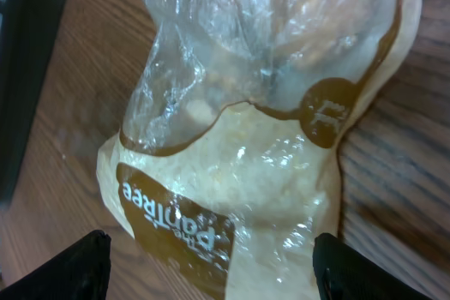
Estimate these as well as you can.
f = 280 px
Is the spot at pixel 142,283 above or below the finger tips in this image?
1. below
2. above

1

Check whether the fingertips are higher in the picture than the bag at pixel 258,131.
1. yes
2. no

2

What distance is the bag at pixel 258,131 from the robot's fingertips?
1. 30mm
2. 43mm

2

